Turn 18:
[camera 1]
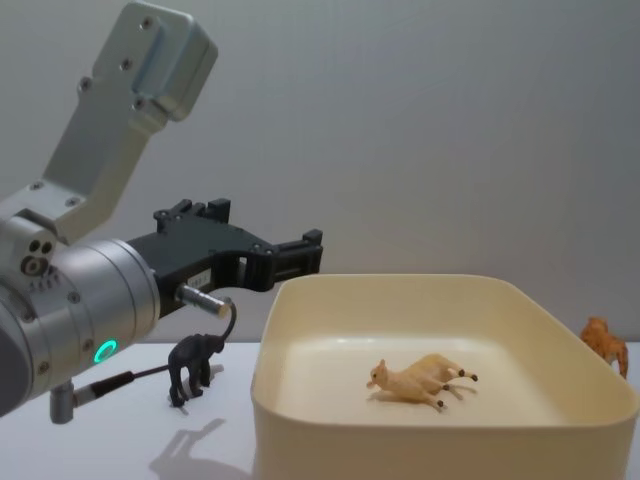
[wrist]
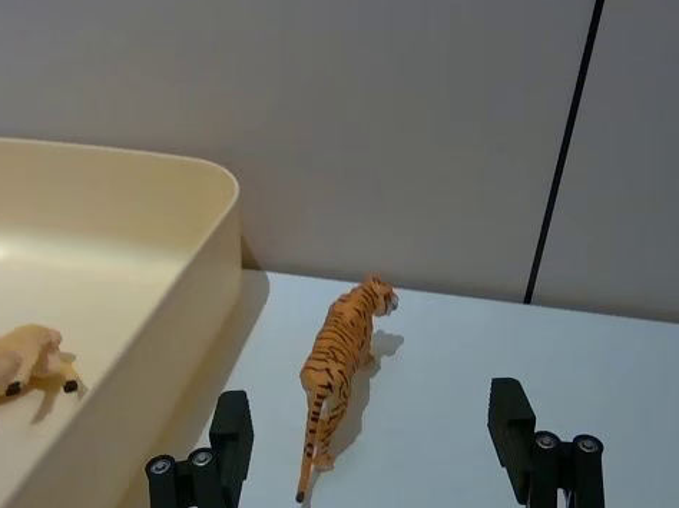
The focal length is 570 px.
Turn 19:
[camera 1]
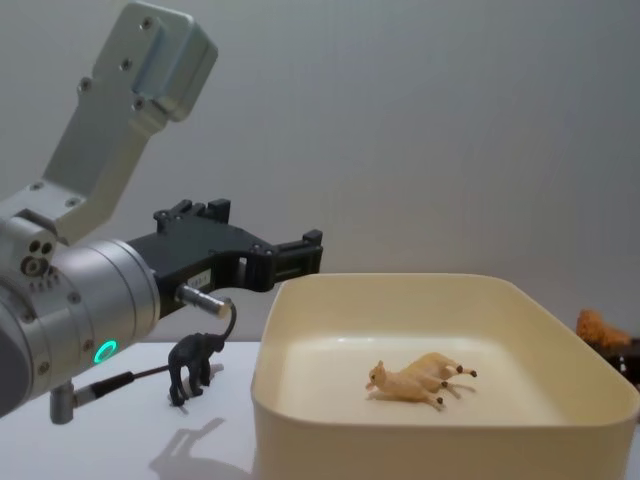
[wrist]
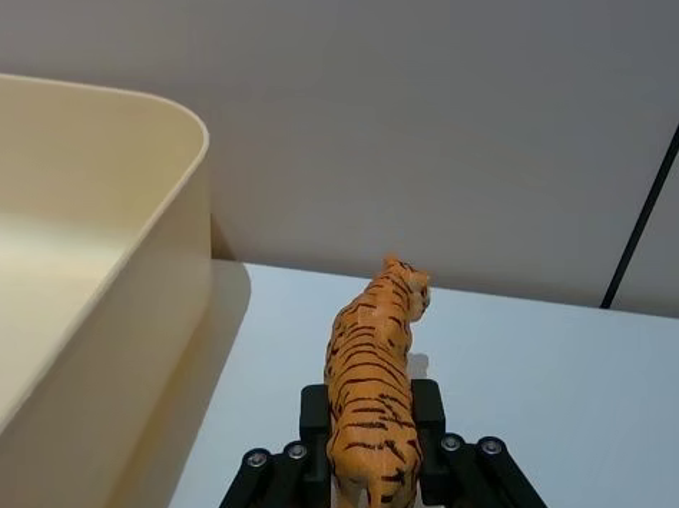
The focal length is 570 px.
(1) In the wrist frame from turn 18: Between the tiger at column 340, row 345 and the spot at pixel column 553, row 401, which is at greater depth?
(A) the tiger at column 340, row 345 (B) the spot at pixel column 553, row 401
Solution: B
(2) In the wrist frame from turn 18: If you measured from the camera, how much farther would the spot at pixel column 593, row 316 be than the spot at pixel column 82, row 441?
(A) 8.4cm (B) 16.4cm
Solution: B
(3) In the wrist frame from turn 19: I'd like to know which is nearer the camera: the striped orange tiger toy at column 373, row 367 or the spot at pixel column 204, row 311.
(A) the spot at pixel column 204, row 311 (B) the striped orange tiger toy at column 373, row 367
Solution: B
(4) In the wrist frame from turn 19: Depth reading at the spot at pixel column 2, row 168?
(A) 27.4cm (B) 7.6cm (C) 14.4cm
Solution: A
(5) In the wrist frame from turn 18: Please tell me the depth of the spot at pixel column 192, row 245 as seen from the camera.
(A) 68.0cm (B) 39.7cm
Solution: B
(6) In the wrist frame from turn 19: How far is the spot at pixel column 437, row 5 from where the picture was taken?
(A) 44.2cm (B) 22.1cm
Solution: B
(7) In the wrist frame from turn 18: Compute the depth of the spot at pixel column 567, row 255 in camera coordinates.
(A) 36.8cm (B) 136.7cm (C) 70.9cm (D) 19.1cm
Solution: A
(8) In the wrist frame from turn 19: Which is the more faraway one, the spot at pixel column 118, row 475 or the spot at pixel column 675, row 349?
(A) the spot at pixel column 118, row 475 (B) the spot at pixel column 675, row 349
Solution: B
